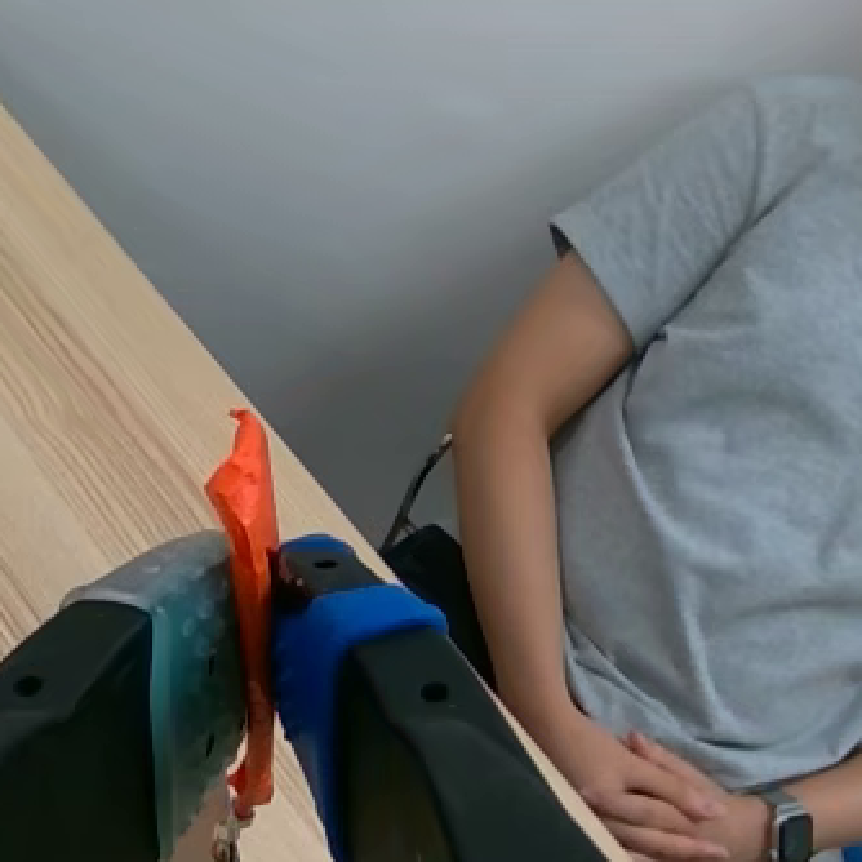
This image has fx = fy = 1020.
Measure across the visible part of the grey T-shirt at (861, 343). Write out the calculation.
Physical size ≈ 52.4 cm
Edges: (861, 86), (861, 739)
Size in pixels = 739 - 86 = 653 px
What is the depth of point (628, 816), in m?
0.706
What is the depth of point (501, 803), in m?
0.075
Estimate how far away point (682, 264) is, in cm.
79.3
